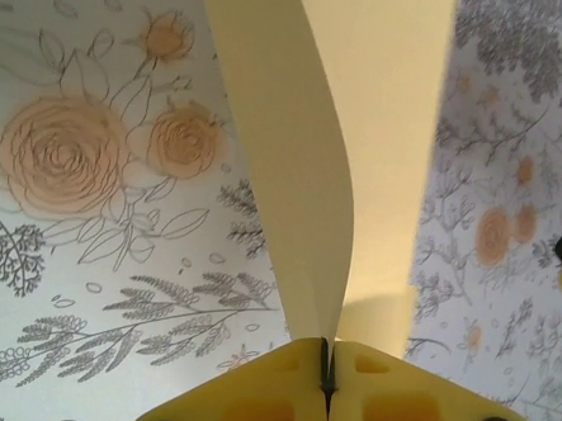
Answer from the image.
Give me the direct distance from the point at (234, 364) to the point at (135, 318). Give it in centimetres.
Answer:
5.0
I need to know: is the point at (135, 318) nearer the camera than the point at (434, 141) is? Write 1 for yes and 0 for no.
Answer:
1
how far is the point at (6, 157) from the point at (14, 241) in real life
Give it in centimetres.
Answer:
2.7
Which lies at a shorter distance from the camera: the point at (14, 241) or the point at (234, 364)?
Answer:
point at (14, 241)
